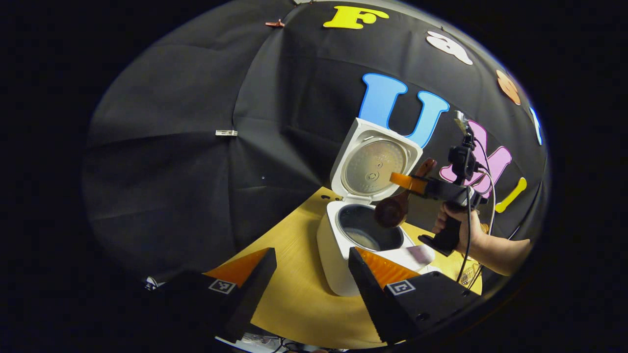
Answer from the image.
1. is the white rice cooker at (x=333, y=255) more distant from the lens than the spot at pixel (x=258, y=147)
nope
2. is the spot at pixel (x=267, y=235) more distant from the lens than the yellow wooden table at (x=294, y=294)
yep
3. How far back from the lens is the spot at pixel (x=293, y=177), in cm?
approx. 79.0 centimetres
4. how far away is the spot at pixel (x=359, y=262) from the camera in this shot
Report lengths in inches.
approx. 4.5 inches
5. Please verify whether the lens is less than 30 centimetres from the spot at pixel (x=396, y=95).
nope
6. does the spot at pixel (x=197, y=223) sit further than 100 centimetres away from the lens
nope
